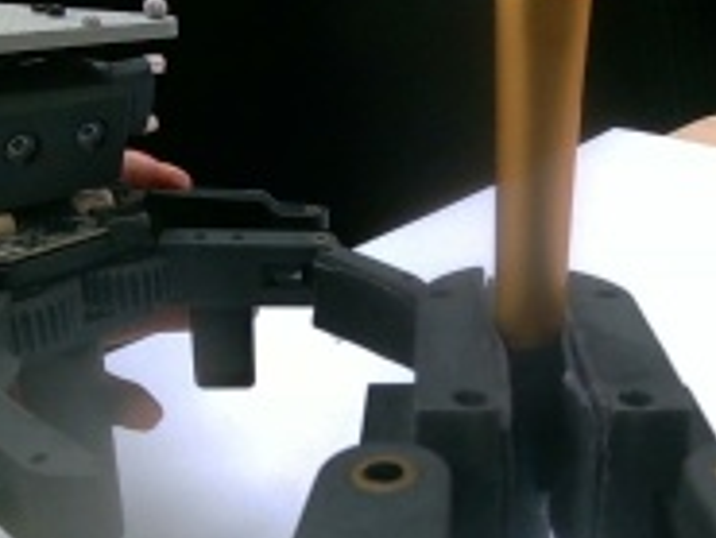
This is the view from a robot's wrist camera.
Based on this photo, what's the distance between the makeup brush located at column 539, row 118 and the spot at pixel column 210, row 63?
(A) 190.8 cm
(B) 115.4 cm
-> (B) 115.4 cm
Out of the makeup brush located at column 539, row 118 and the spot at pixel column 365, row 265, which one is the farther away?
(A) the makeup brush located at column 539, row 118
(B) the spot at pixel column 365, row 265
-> (B) the spot at pixel column 365, row 265
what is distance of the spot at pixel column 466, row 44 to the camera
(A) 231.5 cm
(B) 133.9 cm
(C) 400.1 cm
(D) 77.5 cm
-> (B) 133.9 cm
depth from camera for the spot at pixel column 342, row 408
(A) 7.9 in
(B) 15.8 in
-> (B) 15.8 in
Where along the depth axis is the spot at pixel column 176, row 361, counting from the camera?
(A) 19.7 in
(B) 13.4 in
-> (A) 19.7 in
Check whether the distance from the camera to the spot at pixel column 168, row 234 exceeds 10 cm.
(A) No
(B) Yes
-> (B) Yes
